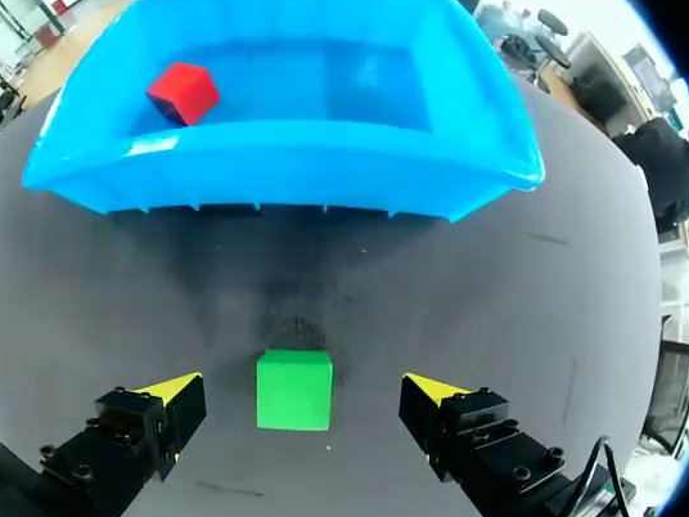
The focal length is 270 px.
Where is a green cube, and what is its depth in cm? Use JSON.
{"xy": [293, 377], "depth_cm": 10.2}
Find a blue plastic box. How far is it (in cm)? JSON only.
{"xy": [368, 97], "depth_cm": 14.1}
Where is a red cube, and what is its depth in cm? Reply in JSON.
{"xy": [185, 93], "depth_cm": 11.3}
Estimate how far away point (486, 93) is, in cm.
8.0
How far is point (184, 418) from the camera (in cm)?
8.4
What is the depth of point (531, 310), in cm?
13.3
